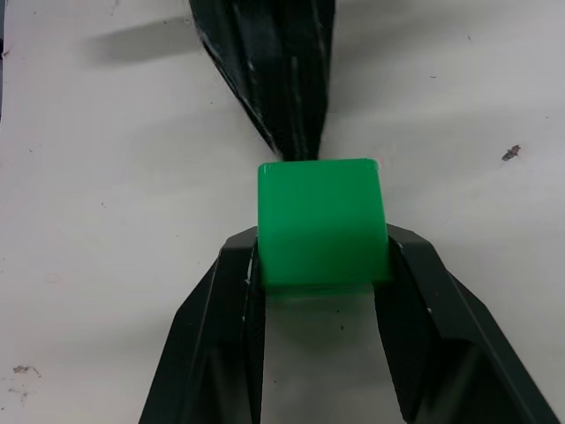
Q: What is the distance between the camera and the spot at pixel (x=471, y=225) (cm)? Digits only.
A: 10.1
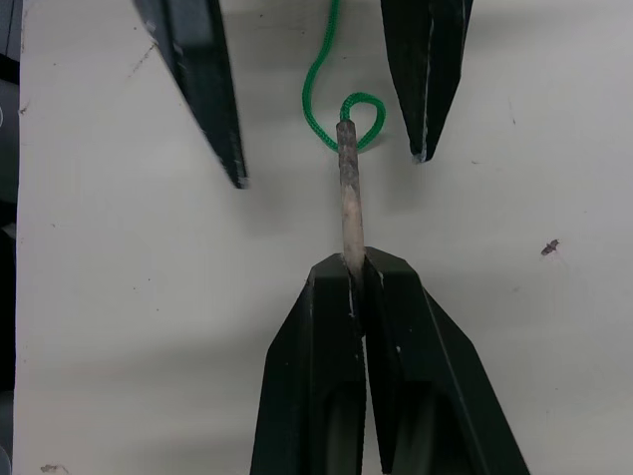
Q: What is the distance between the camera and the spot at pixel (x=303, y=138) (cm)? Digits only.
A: 12.8
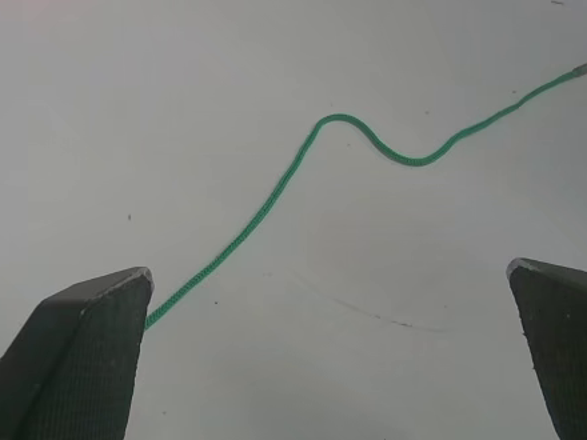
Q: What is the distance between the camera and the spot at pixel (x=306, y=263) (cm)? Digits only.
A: 19.6
